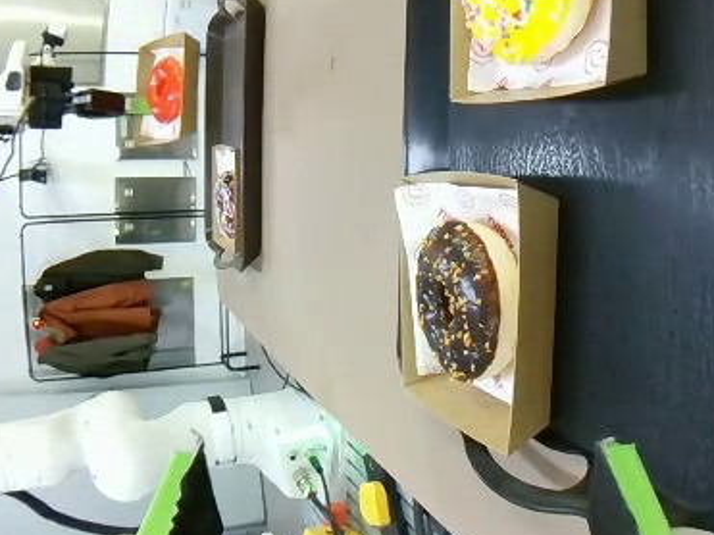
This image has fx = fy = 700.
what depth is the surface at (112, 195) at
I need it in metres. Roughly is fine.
approximately 4.1m

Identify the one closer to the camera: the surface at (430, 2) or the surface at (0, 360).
the surface at (430, 2)

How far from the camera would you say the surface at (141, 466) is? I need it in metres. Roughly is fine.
approximately 1.0m

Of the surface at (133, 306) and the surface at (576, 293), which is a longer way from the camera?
the surface at (133, 306)

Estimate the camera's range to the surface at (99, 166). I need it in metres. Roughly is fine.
approximately 4.1m

